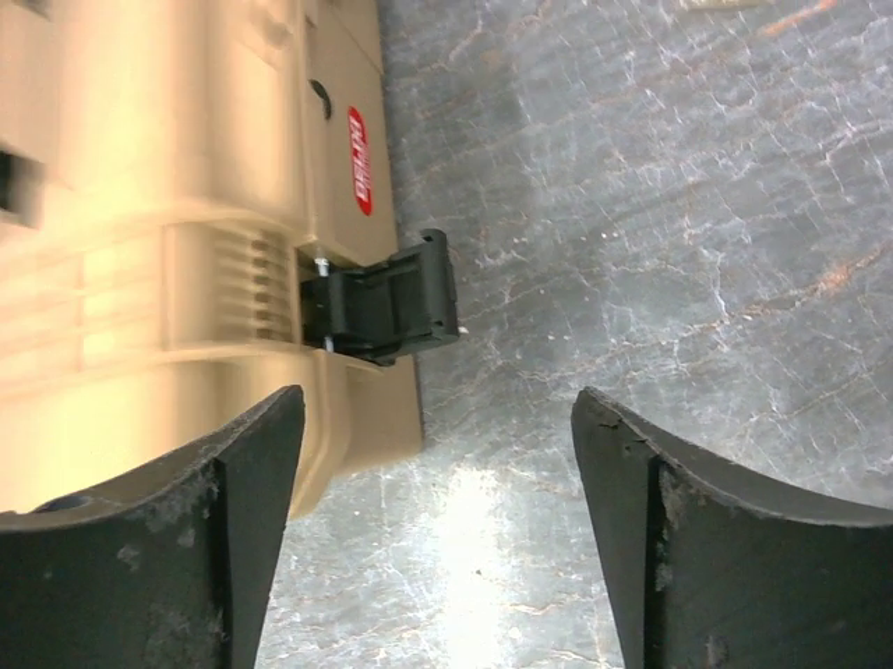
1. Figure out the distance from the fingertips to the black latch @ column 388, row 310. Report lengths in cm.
It measures 13.1cm.
